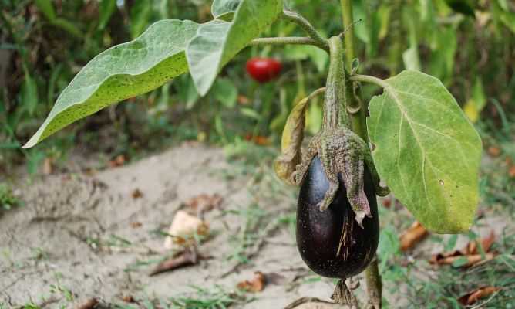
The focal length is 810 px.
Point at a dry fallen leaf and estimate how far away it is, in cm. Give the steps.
Pixel: (467, 253)
Edges: (429, 262), (491, 246)
Apparent span = sqrt((491 - 429)^2 + (262 - 246)^2) = 64 px
Real span ≈ 8.5 cm
Depth = focal length * real span / apparent span = 810 * 8.5 / 64 = 107.6 cm
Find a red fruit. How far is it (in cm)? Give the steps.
Pixel: (264, 69)
Edges: (247, 68), (281, 69)
Apparent span = sqrt((281 - 247)^2 + (69 - 68)^2) = 34 px
Real span ≈ 6.5 cm
Depth = focal length * real span / apparent span = 810 * 6.5 / 34 = 154.9 cm
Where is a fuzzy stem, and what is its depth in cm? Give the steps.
Pixel: (335, 89)
Edges: (334, 128), (336, 36)
Apparent span = sqrt((336 - 334)^2 + (128 - 36)^2) = 92 px
Real span ≈ 8.5 cm
Depth = focal length * real span / apparent span = 810 * 8.5 / 92 = 74.8 cm
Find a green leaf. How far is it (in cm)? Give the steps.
Pixel: (122, 74)
Edges: (25, 145), (197, 26)
Apparent span = sqrt((197 - 25)^2 + (145 - 26)^2) = 209 px
Real span ≈ 18.9 cm
Depth = focal length * real span / apparent span = 810 * 18.9 / 209 = 73.2 cm
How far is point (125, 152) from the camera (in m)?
1.641
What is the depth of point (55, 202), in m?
1.270
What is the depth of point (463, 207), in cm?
73.1
